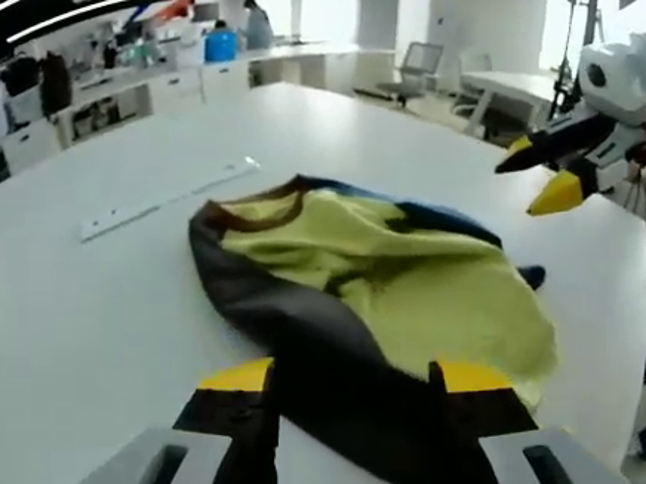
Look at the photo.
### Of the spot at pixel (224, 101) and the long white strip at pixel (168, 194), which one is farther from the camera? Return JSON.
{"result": "spot at pixel (224, 101)"}

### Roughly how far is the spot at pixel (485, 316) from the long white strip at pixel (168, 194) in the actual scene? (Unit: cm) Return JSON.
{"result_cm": 42.3}

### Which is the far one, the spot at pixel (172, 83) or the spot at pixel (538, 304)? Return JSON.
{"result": "spot at pixel (172, 83)"}

